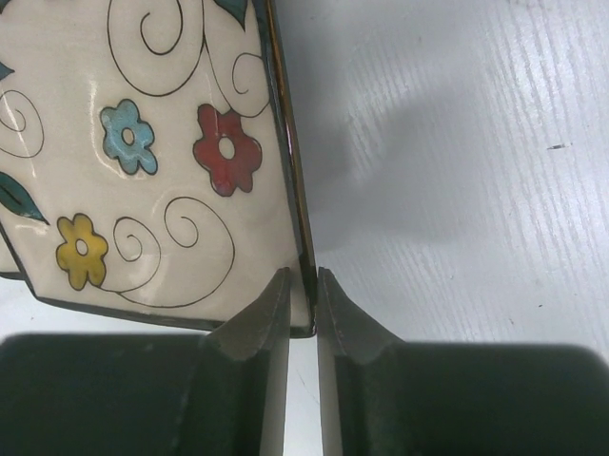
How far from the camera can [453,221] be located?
0.164 metres

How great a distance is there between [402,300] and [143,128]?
0.144 metres

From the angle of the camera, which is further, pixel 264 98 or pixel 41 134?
pixel 41 134

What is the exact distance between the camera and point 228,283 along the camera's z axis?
162 millimetres

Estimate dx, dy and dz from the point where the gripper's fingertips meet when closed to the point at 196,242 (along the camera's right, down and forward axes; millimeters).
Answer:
(-46, -13, 12)

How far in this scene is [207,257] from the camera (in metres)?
0.162

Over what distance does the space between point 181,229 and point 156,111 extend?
1.96 inches

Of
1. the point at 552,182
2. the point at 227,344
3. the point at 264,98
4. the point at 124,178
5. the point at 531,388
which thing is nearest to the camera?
the point at 531,388

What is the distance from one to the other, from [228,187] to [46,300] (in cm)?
16.8

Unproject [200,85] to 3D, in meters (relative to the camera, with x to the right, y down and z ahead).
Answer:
(-0.038, -0.053, 0.132)

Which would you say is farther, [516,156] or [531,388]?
[516,156]

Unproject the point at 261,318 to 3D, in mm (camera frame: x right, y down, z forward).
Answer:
(-11, 21, 91)

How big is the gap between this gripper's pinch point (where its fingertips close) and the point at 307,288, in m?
0.006

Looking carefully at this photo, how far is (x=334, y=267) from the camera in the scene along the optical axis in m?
0.193

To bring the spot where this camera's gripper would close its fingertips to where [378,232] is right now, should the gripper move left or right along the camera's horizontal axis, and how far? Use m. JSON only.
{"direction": "right", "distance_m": 0.036}

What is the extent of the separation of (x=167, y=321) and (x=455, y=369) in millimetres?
177

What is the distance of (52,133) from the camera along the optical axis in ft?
0.598

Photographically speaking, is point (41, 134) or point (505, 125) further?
point (41, 134)

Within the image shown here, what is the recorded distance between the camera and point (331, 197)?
0.586 ft

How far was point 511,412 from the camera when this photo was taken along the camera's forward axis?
3.0 centimetres

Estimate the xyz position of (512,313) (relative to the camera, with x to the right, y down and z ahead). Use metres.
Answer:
(0.096, 0.038, 0.170)

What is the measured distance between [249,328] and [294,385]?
0.553 ft

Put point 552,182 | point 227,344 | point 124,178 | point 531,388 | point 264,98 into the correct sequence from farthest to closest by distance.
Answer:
point 124,178 → point 552,182 → point 264,98 → point 227,344 → point 531,388

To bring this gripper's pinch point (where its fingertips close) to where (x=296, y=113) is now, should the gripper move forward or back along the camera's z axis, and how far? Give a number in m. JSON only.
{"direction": "forward", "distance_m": 0.019}

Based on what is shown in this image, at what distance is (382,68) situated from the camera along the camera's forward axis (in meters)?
0.150

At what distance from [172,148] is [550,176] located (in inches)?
5.94

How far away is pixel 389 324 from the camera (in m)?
0.194
